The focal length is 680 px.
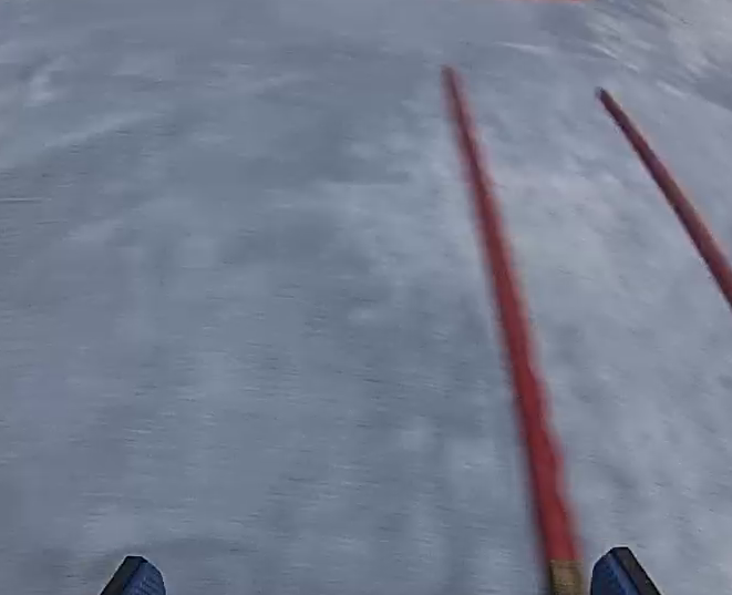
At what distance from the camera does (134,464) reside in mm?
144

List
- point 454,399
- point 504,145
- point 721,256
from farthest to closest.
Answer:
point 504,145, point 721,256, point 454,399

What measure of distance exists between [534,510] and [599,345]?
56 mm

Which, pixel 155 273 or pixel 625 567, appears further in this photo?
pixel 155 273

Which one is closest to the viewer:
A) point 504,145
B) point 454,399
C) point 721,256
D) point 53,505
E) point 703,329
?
point 53,505

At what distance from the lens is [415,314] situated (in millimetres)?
180

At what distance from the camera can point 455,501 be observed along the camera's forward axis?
0.480 ft

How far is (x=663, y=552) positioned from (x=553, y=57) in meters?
0.225

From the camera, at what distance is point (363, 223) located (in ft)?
0.661

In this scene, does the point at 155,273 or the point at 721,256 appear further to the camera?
the point at 721,256

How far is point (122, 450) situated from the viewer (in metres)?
0.146

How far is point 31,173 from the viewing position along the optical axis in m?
0.207

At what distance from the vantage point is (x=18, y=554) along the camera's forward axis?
12.7 centimetres

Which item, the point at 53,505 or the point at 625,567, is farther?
the point at 53,505

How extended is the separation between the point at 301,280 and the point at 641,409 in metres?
0.098

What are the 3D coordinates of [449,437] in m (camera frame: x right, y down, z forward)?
(0.020, 0.033, 0.157)

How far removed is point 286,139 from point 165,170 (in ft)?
0.138

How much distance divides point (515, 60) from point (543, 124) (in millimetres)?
50

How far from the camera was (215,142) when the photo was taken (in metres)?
0.222

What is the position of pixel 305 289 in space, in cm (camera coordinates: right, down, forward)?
(-1.6, -0.2, 18.3)

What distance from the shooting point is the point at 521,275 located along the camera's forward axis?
19.5 centimetres

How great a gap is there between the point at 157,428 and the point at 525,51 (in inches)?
9.15

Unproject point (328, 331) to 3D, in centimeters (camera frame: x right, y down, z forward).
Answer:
(-1.0, 0.9, 17.4)
